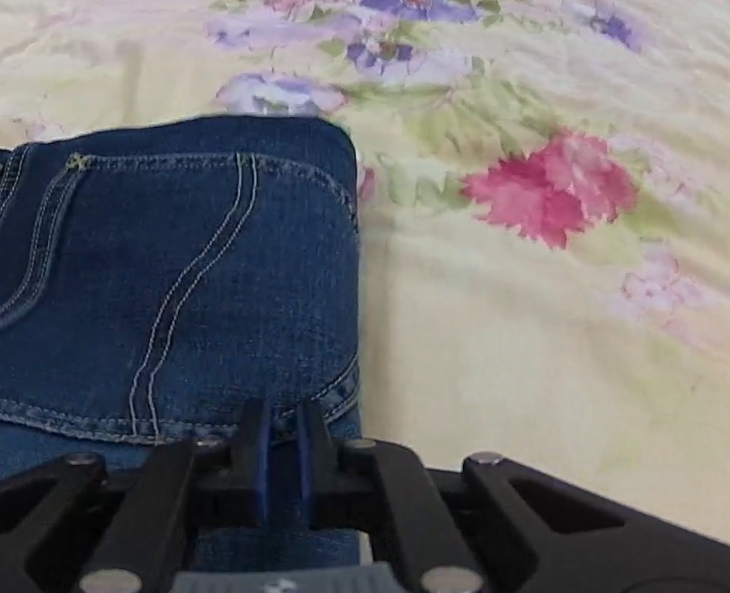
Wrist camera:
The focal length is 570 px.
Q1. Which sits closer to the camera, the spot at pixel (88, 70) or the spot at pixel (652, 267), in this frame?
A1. spot at pixel (652, 267)

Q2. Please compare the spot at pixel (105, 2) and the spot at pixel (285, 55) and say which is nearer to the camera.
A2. spot at pixel (285, 55)

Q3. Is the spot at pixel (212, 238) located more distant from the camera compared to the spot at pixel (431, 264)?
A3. no

